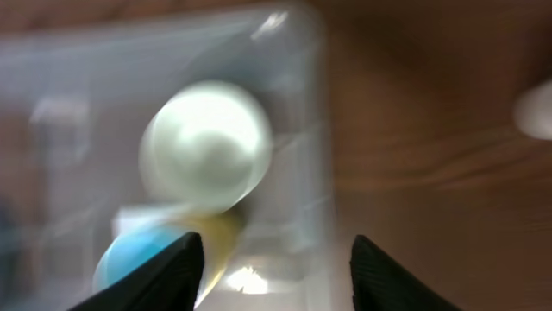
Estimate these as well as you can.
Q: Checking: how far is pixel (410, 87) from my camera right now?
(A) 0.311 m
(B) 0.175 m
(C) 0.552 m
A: A
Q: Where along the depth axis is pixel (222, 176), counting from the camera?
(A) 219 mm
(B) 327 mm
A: B
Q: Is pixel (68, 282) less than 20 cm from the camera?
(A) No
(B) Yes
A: A
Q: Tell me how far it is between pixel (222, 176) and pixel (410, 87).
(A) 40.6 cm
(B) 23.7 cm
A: B
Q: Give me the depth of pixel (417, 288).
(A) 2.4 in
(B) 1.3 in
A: A
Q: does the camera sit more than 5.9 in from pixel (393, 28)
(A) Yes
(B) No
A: A
